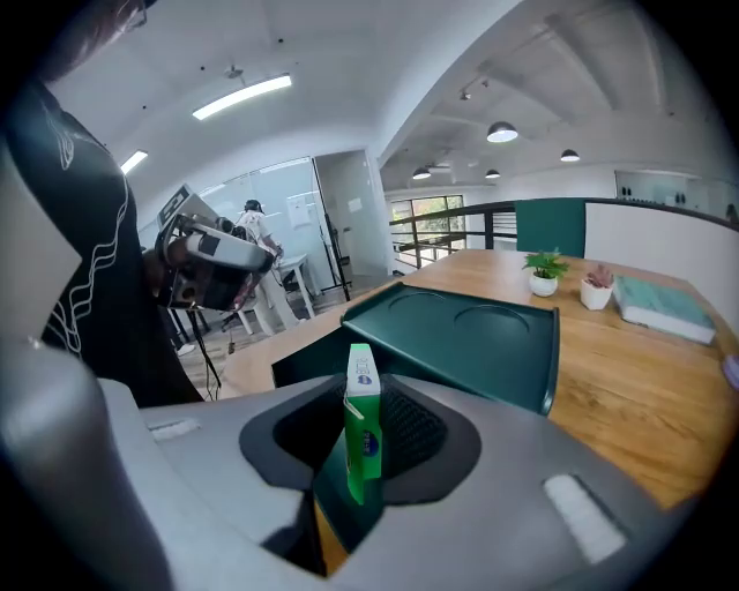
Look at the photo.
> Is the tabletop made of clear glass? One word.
No
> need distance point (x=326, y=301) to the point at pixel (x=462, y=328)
2.68 m
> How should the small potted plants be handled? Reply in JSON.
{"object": "small potted plants", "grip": "hold gently by the pot", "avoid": "pulling the leaves or tipping the pot"}
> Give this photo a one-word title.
Gripping
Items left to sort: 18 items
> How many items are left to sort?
There are 18 items left to sort.
